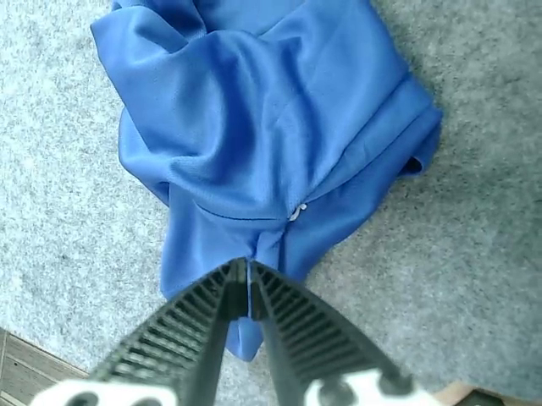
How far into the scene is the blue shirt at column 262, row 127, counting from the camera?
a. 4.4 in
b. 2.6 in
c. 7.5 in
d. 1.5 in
c

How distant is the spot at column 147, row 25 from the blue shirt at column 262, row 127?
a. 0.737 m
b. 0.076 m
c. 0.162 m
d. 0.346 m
b

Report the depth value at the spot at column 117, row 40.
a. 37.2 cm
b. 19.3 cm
b

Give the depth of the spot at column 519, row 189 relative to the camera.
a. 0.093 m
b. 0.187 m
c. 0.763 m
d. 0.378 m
b

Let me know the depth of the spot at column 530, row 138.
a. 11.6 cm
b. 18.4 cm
b

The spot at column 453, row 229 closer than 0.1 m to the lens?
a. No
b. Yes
a

